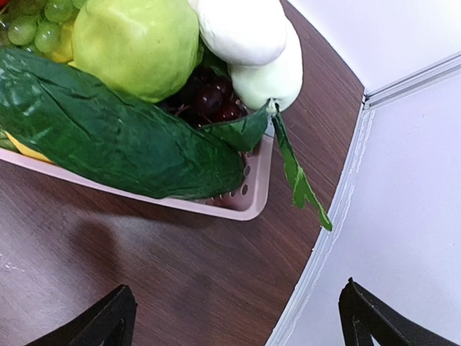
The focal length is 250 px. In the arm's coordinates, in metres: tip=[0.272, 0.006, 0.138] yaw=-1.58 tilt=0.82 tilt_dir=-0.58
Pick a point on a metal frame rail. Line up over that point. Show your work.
Metal frame rail: pixel (346, 194)
Spot straight below the gripper: (165, 264)
Offset right in the image ≈ 0.283 m
Offset up in the image ≈ 0.081 m
Image right, in the arm's axes = (cos(yaw), sin(yaw)) = (cos(-1.58), sin(-1.58)) = (-0.009, -1.000)
Image up, in the arm's axes = (-sin(yaw), cos(yaw)) = (1.000, -0.009)
Move = offset right * image right + offset up * image up = 0.283 * (-0.009, -1.000) + 0.081 * (1.000, -0.009) = (0.078, -0.284) m
New position = tip + move = (0.272, 0.006) + (0.078, -0.284) = (0.350, -0.278) m
Distance to move = sqrt(0.078^2 + (-0.284)^2) = 0.295 m
Lined up before the move (within 0.02 m)? 0.295 >= 0.02, so no
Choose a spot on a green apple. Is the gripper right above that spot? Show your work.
Green apple: pixel (137, 43)
Spot straight below the gripper: (165, 264)
Offset right in the image ≈ -0.050 m
Offset up in the image ≈ 0.103 m
Image right, in the arm's axes = (cos(yaw), sin(yaw)) = (cos(-1.58), sin(-1.58)) = (-0.009, -1.000)
Image up, in the arm's axes = (-sin(yaw), cos(yaw)) = (1.000, -0.009)
Move = offset right * image right + offset up * image up = -0.050 * (-0.009, -1.000) + 0.103 * (1.000, -0.009) = (0.103, 0.049) m
New position = tip + move = (0.272, 0.006) + (0.103, 0.049) = (0.375, 0.055) m
Distance to move = sqrt(0.103^2 + 0.049^2) = 0.114 m
Lined up (within 0.02 m)? 0.114 >= 0.02, so no
